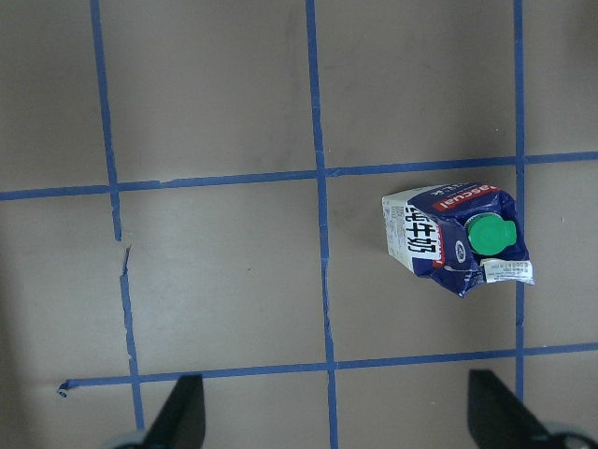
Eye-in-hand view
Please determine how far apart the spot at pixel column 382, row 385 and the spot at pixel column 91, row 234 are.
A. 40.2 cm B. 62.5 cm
A
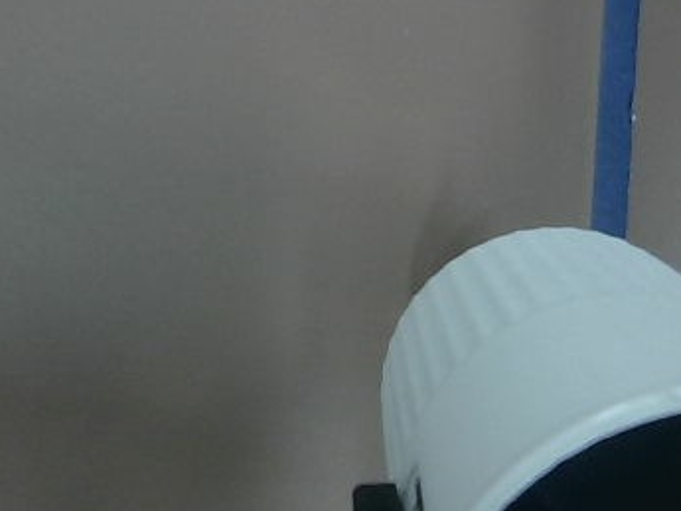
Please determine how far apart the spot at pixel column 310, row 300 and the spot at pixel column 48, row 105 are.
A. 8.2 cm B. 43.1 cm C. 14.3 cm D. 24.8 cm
A
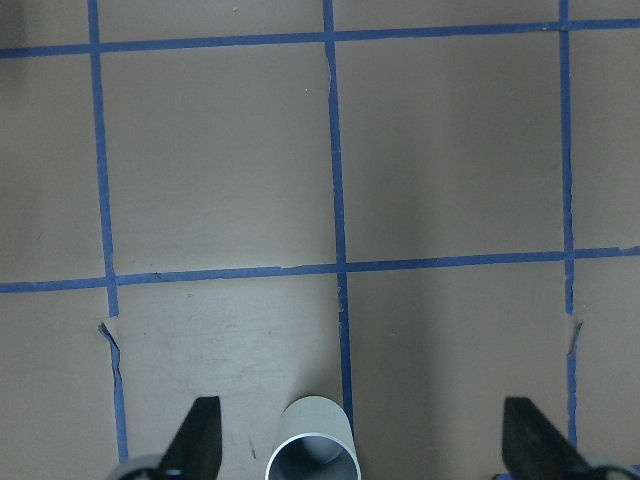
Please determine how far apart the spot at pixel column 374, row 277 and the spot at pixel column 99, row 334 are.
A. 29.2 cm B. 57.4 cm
A
